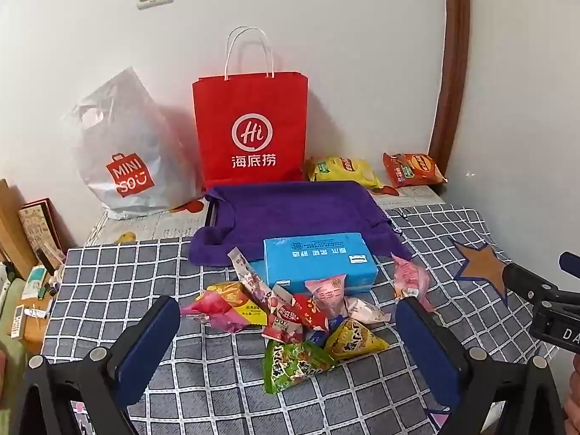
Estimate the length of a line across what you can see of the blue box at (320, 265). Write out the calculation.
Real size ~ 15.3 cm
Edges: (265, 270), (374, 261)
Size in pixels = sqrt((374 - 265)**2 + (270 - 261)**2) = 109 px
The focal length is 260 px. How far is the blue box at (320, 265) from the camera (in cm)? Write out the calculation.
Depth = focal length * real size / size in pixels = 260 * 15.3 / 109 = 36.5 cm
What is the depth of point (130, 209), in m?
0.509
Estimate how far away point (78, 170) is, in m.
0.427
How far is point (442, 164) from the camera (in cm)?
71.9
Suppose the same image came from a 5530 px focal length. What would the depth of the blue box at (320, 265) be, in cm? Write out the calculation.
Depth = focal length * real size / size in pixels = 5530 * 15.3 / 109 = 776.2 cm
